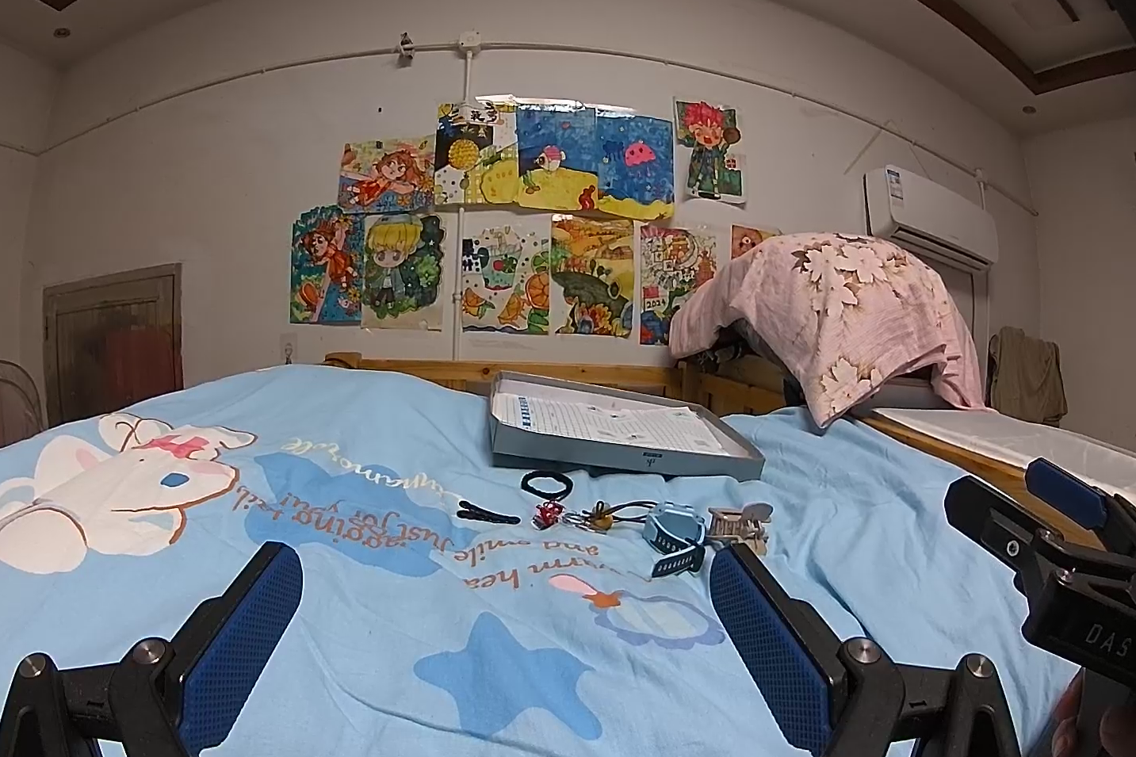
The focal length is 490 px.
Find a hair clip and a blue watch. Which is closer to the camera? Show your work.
Hair clip: at (480, 514), depth ≈ 44.1 cm
Blue watch: at (672, 536), depth ≈ 39.2 cm
Comparison: 39.2 < 44.1
Closer: blue watch
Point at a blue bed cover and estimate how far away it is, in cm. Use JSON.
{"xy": [373, 649], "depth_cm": 22.9}
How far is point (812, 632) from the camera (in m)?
0.068
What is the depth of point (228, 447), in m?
0.414
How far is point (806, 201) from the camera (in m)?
1.362
